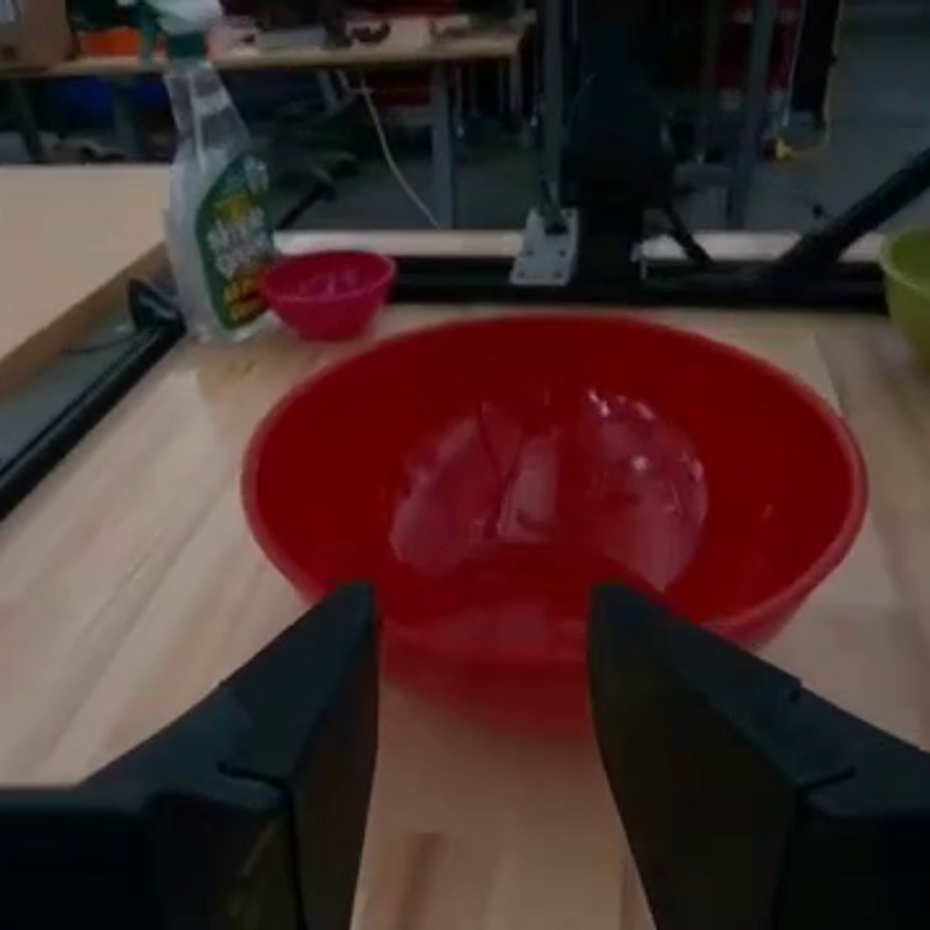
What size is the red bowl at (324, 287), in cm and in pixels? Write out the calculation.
True size: about 10.4 cm
Opposite edges: (264, 295), (386, 295)
Size in the image = 386 - 264 = 122 px
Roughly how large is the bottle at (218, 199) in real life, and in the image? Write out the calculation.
True size: about 20.6 cm
Opposite edges: (217, 73), (221, 339)
Size in the image = sqrt((221 - 217)^2 + (339 - 73)^2) = 266 px
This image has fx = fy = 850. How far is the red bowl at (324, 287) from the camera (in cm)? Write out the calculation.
Distance from the camera = focal length * true size / size in the image = 850 * 10.4 / 122 = 72.5 cm
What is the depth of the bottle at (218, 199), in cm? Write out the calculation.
Distance from the camera = focal length * true size / size in the image = 850 * 20.6 / 266 = 65.8 cm
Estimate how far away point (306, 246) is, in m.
0.902
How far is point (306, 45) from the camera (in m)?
2.695
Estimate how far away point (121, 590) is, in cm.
47.4
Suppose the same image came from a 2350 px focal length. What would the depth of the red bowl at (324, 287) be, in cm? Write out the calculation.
Distance from the camera = focal length * true size / size in the image = 2350 * 10.4 / 122 = 200.3 cm
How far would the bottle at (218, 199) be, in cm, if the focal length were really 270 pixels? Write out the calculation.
Distance from the camera = focal length * true size / size in the image = 270 * 20.6 / 266 = 20.9 cm
